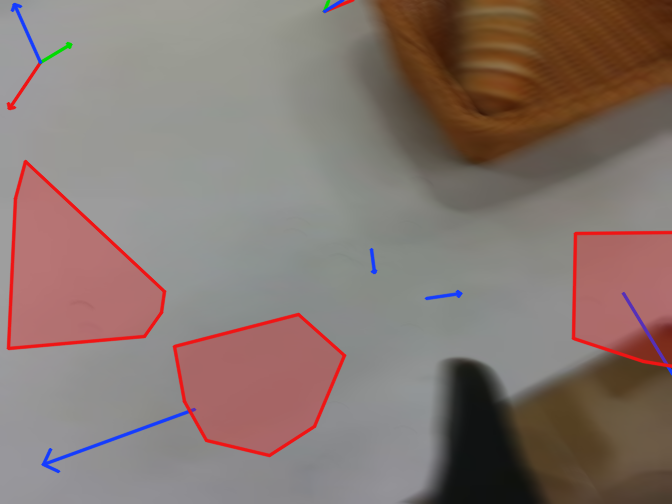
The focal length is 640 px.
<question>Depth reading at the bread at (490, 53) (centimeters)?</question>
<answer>48.8 centimeters, roughly.</answer>
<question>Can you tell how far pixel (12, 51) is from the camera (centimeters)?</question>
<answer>Somewhere near 59.3 centimeters.</answer>
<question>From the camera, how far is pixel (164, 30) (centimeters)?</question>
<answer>Roughly 59.8 centimeters from the viewpoint.</answer>
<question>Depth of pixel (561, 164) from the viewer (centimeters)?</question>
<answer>It's about 51.0 centimeters away.</answer>
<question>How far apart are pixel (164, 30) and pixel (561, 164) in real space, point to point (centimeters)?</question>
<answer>About 37.3 centimeters apart.</answer>
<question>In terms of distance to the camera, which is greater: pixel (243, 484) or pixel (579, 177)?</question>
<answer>Pixel (579, 177), by depth.</answer>
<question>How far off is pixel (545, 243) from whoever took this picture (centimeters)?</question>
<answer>47.7 centimeters, roughly.</answer>
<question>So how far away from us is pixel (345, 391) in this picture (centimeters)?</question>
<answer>43.1 centimeters.</answer>
